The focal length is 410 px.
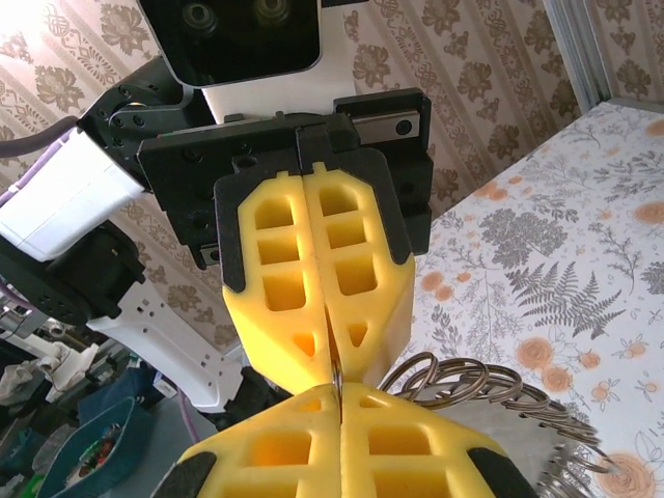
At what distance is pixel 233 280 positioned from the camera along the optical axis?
0.342 feet

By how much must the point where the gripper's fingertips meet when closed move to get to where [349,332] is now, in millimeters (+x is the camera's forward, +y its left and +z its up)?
(5, -2, 15)

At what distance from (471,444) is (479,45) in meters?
0.78

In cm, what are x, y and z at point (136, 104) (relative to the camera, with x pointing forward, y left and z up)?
(22.5, 11.1, 8.1)

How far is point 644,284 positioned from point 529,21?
502 mm

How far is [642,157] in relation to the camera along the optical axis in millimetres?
578

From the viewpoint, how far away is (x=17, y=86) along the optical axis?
2.030 feet

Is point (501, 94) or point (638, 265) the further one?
point (501, 94)

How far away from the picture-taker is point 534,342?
47.9 centimetres

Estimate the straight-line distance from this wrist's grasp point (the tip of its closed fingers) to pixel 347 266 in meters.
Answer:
0.03

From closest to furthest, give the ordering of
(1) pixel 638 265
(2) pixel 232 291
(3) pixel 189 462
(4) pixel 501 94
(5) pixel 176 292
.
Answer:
1. (3) pixel 189 462
2. (2) pixel 232 291
3. (1) pixel 638 265
4. (4) pixel 501 94
5. (5) pixel 176 292

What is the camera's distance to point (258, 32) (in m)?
0.11

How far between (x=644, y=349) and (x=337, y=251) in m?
0.44

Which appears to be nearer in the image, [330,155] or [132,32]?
[330,155]

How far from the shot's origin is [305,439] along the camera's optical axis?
7.0 cm

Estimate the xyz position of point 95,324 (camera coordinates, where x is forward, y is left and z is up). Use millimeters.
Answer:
(421, 251, -79)

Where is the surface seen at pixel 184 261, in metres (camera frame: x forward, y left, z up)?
(0.805, 0.300, -0.026)

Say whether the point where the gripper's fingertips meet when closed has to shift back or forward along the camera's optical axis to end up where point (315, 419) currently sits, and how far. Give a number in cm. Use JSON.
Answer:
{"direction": "back", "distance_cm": 2.0}

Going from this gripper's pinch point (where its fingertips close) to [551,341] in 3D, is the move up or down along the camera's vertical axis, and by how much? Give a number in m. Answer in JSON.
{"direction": "down", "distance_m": 0.073}

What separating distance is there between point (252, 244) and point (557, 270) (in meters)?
0.53

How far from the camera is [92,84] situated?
24.99 inches

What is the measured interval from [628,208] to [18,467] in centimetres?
160.6

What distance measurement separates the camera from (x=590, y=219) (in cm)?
55.7

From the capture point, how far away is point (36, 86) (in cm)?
62.3

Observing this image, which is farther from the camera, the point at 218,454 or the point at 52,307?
the point at 52,307

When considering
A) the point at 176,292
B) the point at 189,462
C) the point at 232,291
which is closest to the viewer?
the point at 189,462

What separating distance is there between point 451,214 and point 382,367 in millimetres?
692
